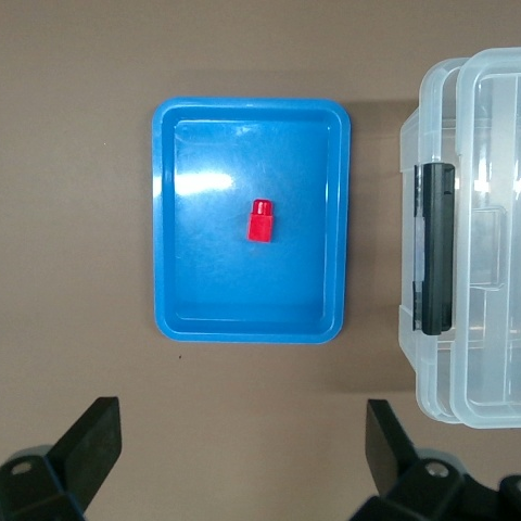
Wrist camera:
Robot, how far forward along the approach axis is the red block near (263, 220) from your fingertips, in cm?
about 41.0 cm
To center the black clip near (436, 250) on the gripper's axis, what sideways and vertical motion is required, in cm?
right 18.1 cm / up 5.4 cm
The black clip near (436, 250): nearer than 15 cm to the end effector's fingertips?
no
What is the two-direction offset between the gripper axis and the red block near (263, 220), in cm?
right 0.1 cm / up 8.6 cm
